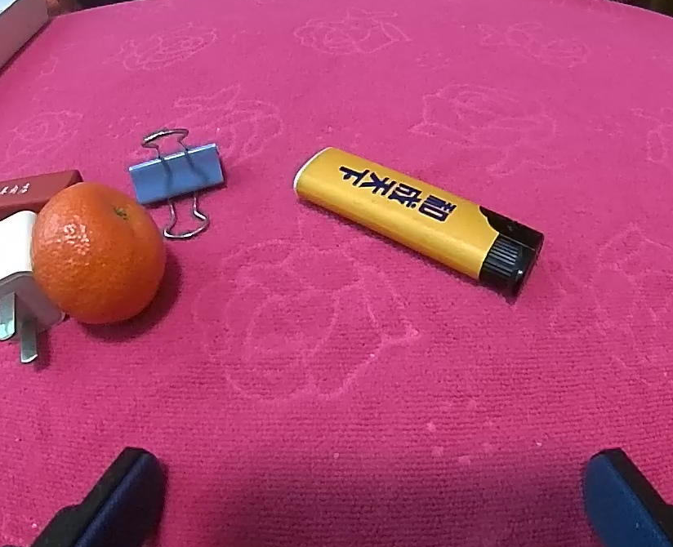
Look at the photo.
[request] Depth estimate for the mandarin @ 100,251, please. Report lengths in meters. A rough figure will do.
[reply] 0.12 metres
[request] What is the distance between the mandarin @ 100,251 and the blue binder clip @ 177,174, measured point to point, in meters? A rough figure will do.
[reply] 0.06 metres
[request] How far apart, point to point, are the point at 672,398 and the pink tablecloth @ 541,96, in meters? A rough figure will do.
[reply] 0.15 metres
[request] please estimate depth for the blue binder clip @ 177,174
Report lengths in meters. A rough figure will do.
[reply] 0.17 metres
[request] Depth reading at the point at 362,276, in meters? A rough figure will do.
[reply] 0.15 metres
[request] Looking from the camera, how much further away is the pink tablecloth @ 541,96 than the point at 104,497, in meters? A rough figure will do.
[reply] 0.13 metres
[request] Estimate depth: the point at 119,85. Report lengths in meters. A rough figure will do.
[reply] 0.24 metres
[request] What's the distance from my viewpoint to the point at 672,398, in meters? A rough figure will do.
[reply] 0.11 metres
